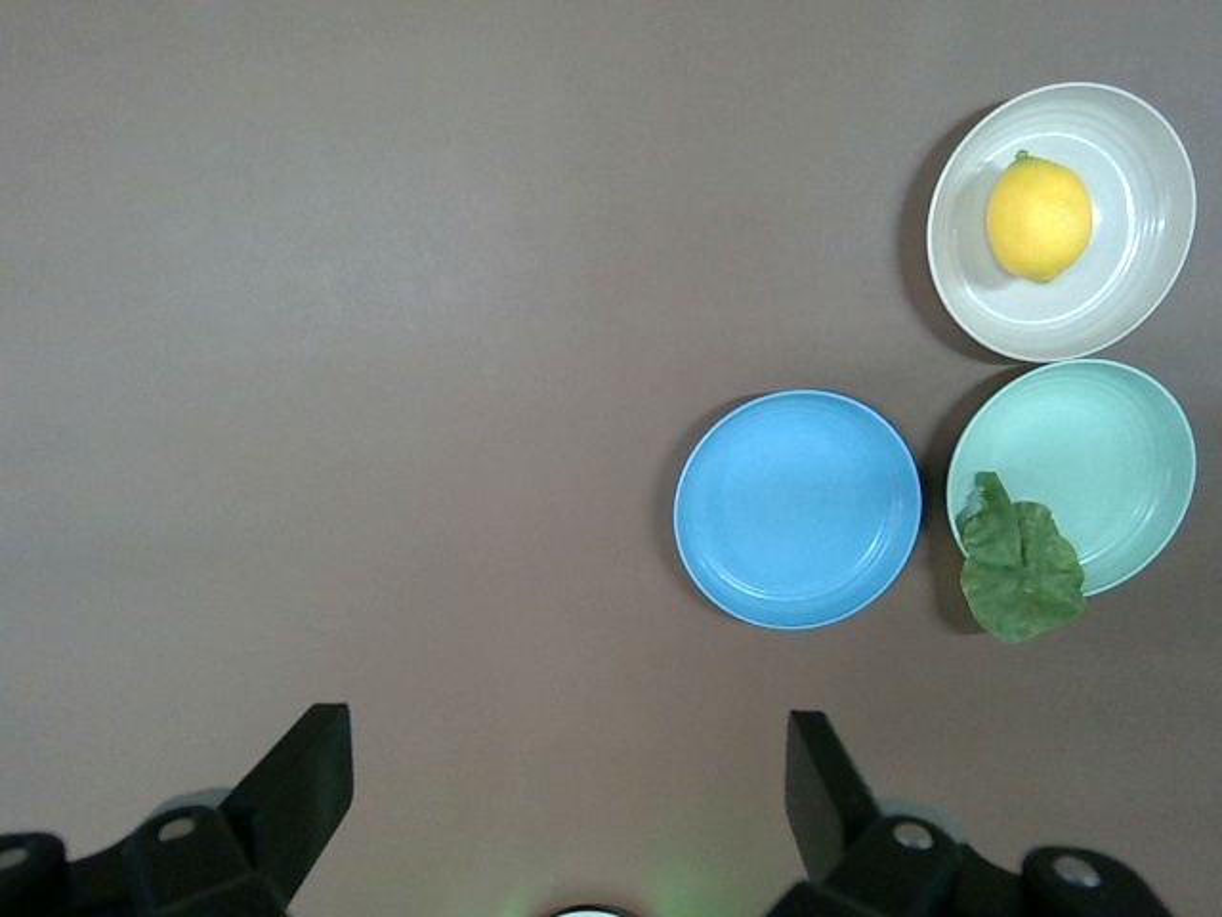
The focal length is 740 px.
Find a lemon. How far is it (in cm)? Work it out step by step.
Pixel: (1039, 216)
Opposite edges: (987, 203), (1090, 239)
Size in the image = √((1090 - 987)² + (239 - 203)²) = 109 px
Real size ≈ 7.2 cm
Distance from the camera = focal length · real size / size in the image = 740 · 7.2 / 109 = 48.9 cm
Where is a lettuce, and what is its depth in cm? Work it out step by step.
Pixel: (1020, 566)
Opposite edges: (976, 475), (1045, 631)
Size in the image = √((1045 - 976)² + (631 - 475)²) = 171 px
Real size ≈ 14.1 cm
Distance from the camera = focal length · real size / size in the image = 740 · 14.1 / 171 = 61.0 cm
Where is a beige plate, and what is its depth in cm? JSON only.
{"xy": [1125, 287], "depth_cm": 56.2}
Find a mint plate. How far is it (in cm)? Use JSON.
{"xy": [1098, 447], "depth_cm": 59.5}
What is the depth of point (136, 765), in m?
0.661
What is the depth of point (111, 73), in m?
0.541
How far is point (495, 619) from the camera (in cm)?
63.2
